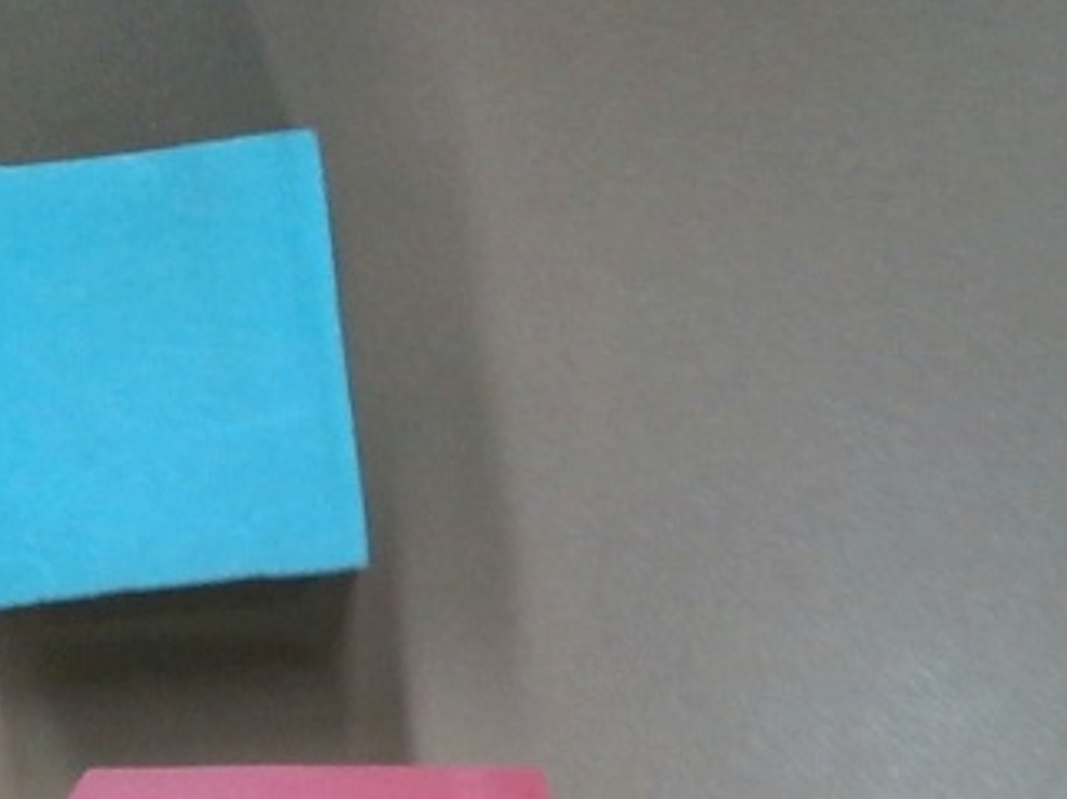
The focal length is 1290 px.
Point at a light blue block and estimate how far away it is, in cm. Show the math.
Position in the image: (114, 359)
Edge pixels: (91, 160), (139, 588)
Size in the image = √((139 − 91)² + (588 − 160)²) = 431 px
Real size ≈ 5.6 cm
Depth = focal length × real size / size in the image = 1290 × 5.6 / 431 = 16.8 cm
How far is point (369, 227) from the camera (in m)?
0.226
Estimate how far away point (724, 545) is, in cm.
22.7
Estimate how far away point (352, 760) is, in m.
0.238
